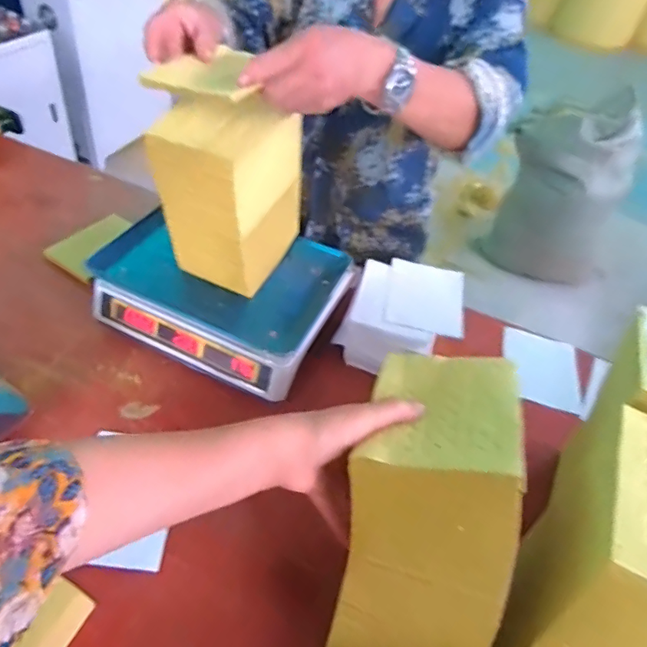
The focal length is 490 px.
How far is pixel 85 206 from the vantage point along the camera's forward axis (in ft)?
3.160

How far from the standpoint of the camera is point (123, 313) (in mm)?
675

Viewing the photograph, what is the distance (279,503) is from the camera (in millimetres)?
525

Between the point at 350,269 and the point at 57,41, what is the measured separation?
7.073 ft

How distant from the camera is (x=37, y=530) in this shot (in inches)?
10.26

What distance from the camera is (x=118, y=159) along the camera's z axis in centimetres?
240.0

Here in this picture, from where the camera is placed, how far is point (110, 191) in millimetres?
987

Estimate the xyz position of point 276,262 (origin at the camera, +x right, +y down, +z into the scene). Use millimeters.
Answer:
(-71, -91, 723)

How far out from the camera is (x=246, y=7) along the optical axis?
78.9cm

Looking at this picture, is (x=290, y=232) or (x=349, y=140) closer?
(x=290, y=232)

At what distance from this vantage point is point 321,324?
697mm

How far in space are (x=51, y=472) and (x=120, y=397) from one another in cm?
38.5

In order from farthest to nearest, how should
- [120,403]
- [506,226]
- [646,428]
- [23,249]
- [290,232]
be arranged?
[506,226], [23,249], [290,232], [120,403], [646,428]

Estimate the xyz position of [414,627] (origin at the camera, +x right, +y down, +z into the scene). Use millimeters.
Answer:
(73, 253, 429)

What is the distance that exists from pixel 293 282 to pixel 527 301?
213.6cm

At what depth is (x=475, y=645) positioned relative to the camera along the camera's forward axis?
40.7 centimetres

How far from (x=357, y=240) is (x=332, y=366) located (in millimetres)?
352

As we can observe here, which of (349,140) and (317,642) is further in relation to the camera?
(349,140)

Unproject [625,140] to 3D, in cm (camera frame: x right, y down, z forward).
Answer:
(110.4, -68.0, 194.7)

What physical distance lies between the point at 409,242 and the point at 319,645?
0.736 metres

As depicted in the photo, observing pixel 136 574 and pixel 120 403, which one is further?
pixel 120 403

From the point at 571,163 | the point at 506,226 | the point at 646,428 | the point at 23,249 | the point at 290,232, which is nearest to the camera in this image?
the point at 646,428

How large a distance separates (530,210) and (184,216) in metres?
1.921
